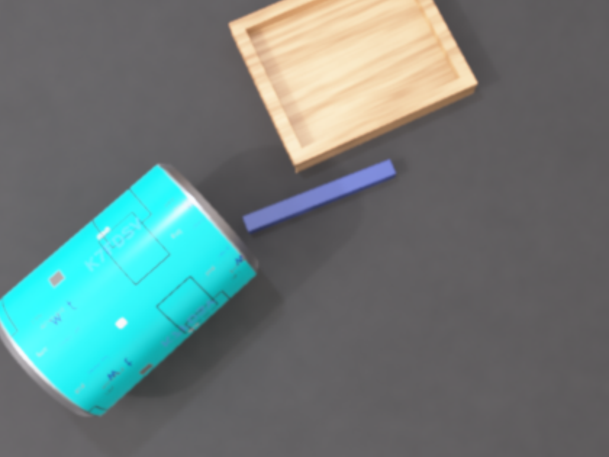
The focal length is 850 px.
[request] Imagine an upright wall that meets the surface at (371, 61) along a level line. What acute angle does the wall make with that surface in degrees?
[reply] 90 deg
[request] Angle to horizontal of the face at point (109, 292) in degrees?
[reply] 8 deg
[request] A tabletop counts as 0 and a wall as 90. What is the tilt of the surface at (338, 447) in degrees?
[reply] 0 deg
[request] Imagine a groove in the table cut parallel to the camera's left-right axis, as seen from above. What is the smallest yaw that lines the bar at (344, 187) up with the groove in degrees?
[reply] 21 deg
